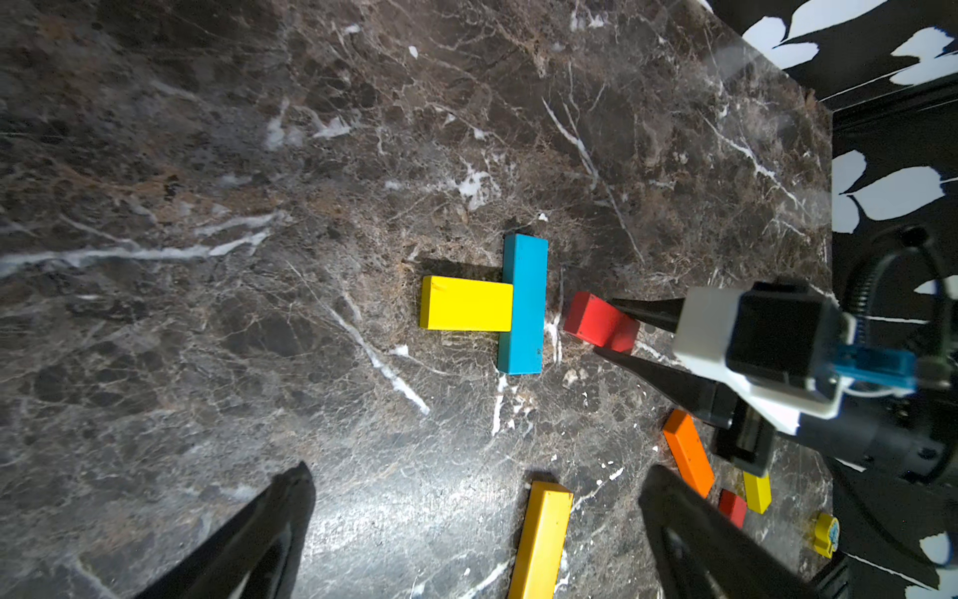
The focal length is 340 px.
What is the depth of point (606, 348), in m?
0.244
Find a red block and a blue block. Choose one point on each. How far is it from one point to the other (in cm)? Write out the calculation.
Red block: pixel (597, 323), depth ≈ 23.9 cm
Blue block: pixel (527, 250), depth ≈ 23.3 cm
Gap in the image plane ≈ 7.0 cm
Depth gap = 23.9 - 23.3 = 0.6 cm
Total distance = sqrt(gap in the image plane^2 + depth gap^2) = sqrt(7.0^2 + 0.6^2) = 7.0 cm
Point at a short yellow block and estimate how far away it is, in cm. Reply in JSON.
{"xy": [763, 495], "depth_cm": 40.6}
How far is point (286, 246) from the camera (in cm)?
17.5
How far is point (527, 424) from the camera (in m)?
0.250
